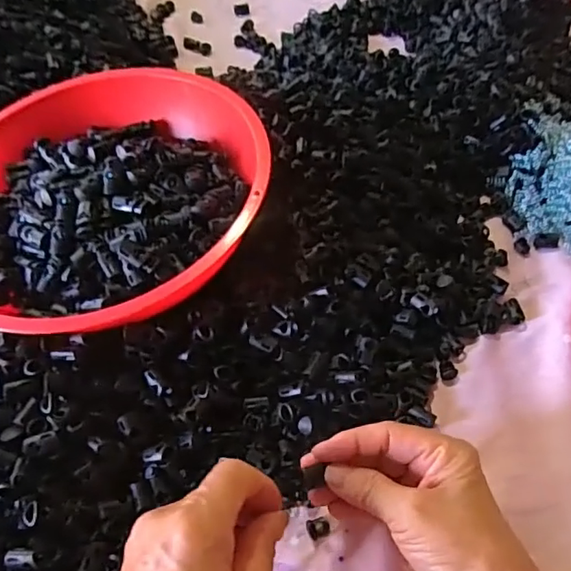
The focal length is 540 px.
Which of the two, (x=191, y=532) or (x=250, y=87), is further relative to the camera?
(x=250, y=87)

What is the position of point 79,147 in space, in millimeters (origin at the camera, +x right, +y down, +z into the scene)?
(-157, -101, 467)

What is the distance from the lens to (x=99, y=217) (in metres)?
0.416

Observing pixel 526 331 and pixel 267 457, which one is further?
pixel 526 331

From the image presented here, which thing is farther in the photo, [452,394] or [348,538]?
[452,394]

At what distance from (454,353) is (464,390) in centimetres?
3.2

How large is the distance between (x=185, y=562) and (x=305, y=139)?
34.9 centimetres

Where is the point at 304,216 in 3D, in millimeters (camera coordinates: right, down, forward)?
(18, -50, 444)

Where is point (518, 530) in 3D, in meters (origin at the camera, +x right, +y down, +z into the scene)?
(0.150, 0.157, 0.312)

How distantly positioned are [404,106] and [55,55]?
334 mm

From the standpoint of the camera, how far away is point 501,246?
469 millimetres

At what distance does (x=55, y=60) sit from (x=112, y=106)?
106 mm

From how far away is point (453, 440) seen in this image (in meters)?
0.280

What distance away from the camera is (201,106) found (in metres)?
0.478

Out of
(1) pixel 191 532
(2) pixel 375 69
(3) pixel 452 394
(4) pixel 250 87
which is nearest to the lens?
(1) pixel 191 532

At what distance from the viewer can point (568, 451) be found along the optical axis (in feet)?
1.092

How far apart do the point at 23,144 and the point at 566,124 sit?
1.623 ft

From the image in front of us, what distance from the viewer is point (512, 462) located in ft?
1.109

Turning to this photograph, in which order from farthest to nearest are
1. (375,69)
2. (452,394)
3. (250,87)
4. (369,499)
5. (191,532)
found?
(375,69) → (250,87) → (452,394) → (369,499) → (191,532)

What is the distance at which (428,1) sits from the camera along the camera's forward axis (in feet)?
2.366

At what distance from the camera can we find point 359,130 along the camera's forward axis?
1.582 ft

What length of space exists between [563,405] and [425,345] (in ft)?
0.352

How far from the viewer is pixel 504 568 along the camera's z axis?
0.754ft
